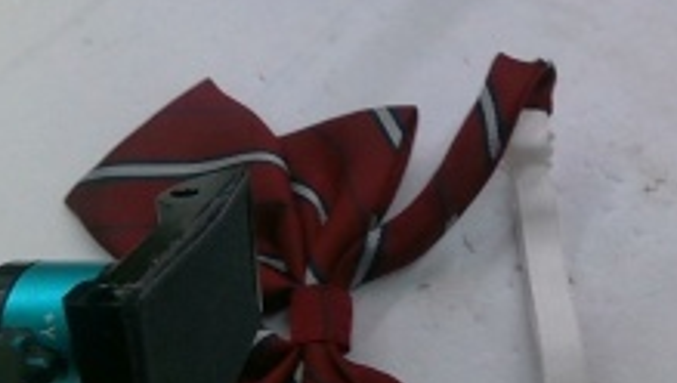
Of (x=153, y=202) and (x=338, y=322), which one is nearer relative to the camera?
(x=338, y=322)

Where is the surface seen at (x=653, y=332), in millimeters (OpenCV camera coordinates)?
(85, 38, 173)

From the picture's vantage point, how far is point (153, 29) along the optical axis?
0.850 ft

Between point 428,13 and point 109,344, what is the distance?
197 mm

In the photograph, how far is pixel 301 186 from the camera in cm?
20.7

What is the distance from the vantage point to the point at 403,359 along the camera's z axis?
0.182 m

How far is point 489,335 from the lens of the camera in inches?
7.11

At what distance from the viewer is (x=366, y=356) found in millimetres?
184

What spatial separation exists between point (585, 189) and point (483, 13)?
0.079 m

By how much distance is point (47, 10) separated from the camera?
0.273 m

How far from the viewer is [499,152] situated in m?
0.179

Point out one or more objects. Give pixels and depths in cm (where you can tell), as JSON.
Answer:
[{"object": "bow tie", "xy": [335, 193]}, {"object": "white strap", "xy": [539, 273], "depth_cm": 18.2}]

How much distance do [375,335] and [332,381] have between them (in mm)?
26

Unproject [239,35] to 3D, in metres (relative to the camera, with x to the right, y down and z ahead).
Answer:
(-0.035, -0.057, 0.251)

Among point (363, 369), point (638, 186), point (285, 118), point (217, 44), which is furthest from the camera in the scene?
point (217, 44)

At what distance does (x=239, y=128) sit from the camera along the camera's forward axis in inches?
8.59

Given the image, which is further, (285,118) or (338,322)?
(285,118)
